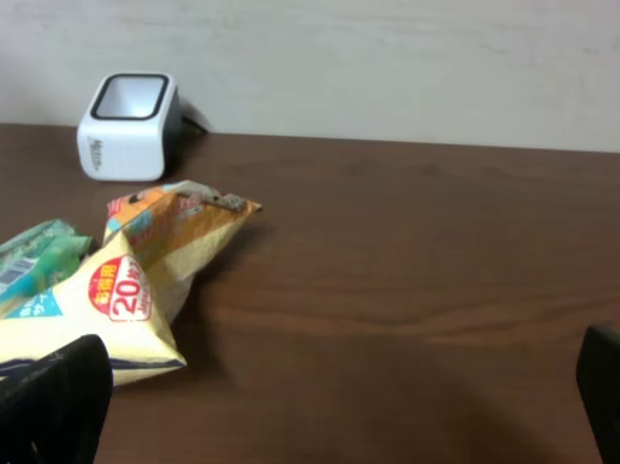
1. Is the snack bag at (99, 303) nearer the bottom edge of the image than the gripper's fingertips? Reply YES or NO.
NO.
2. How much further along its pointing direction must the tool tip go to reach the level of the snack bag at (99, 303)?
It's 11.5 cm.
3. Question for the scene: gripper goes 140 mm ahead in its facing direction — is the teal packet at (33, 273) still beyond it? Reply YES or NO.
YES
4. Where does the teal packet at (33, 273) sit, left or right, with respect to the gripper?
Left, as far as I can tell.
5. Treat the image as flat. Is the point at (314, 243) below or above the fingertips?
The point at (314, 243) appears above the fingertips in the image.
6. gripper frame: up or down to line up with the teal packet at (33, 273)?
It's down.
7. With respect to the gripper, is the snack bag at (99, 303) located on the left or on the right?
Going by the photo, left.
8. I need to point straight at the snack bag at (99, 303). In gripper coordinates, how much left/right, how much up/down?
You'd move 11.9 cm left and 6.8 cm down.
